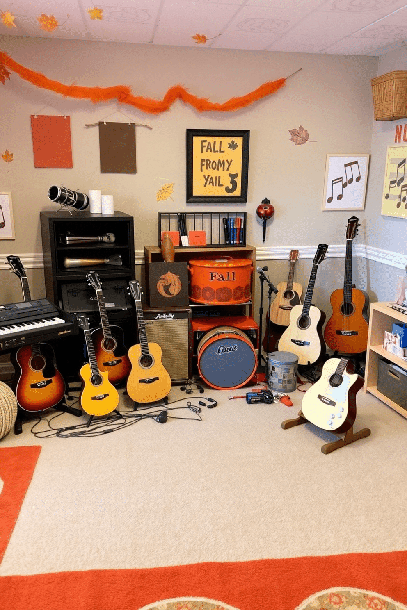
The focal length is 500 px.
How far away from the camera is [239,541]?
82.5 inches

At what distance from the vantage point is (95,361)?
3.11m

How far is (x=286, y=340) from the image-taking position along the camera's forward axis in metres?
3.71

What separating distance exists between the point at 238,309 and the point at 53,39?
2305 millimetres

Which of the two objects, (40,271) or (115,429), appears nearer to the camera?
(115,429)

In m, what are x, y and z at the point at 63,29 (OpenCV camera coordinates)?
(-0.88, -1.73, 3.12)

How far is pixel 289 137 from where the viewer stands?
12.6 ft

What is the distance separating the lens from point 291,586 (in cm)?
187

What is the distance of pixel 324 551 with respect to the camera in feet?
6.70

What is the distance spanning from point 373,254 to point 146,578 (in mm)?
3010

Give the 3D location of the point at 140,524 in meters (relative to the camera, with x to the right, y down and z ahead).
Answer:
(-0.28, 0.97, 2.21)

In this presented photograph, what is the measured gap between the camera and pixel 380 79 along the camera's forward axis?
11.3ft

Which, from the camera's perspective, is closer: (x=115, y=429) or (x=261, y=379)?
(x=115, y=429)

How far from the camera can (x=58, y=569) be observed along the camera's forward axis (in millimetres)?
1950

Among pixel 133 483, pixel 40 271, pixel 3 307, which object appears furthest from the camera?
pixel 40 271

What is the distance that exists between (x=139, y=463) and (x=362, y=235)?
264cm

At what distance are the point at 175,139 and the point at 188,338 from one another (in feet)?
4.81

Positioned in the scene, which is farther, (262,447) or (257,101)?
(257,101)

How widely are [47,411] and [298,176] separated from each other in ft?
8.39

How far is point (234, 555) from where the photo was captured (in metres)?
2.02

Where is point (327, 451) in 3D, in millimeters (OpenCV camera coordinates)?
(683, 810, 2756)

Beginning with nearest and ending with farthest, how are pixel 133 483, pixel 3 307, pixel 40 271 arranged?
pixel 133 483
pixel 3 307
pixel 40 271

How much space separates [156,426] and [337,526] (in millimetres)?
1266
